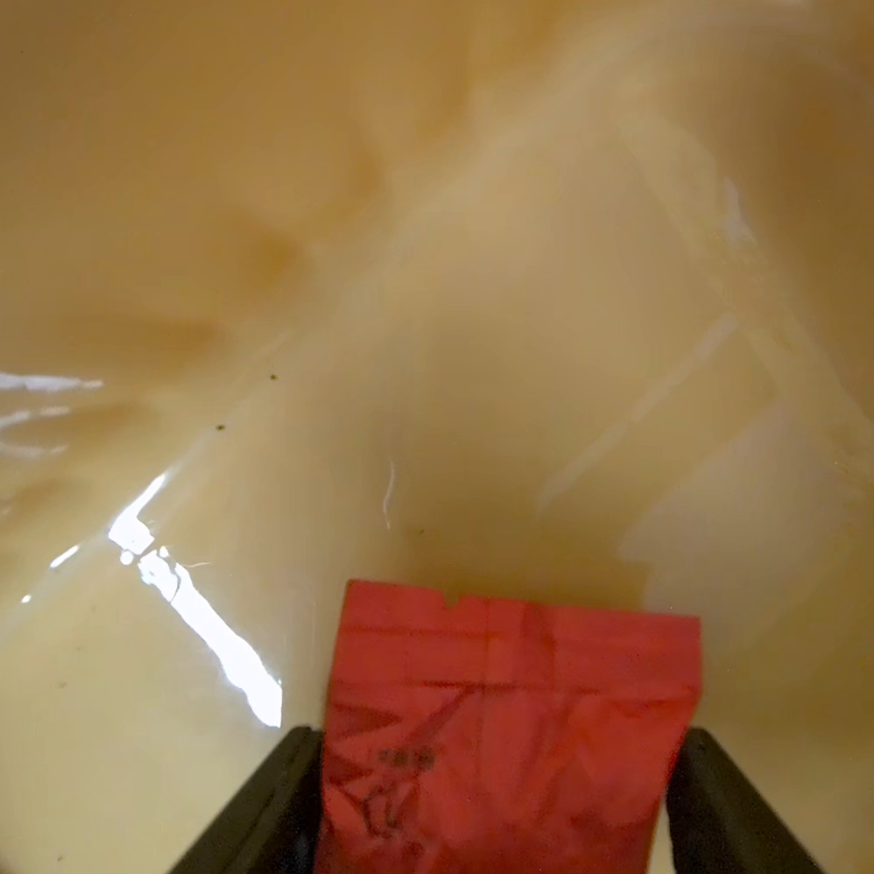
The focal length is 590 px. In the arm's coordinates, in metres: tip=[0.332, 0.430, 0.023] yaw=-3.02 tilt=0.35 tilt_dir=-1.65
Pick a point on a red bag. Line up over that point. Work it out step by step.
Red bag: pixel (507, 714)
Spot straight below the gripper: (490, 760)
Gap right in the picture: about 0.001 m
Gap up in the picture: about 0.017 m
Picture right, in the arm's axes = (cos(yaw), sin(yaw)) = (cos(-3.02), sin(-3.02)) = (-0.993, -0.121)
Picture up, in the arm's axes = (-sin(yaw), cos(yaw)) = (0.121, -0.993)
Move = gap right * picture right + gap up * picture up = 0.001 * (-0.993, -0.121) + 0.017 * (0.121, -0.993) = (0.001, -0.017) m
Target = tip + move = (0.332, 0.430) + (0.001, -0.017) = (0.333, 0.413) m
Length of the move = sqrt(0.001^2 + (-0.017)^2) = 0.017 m
Already lined up (within 0.02 m)? 0.017 < 0.02, so yes
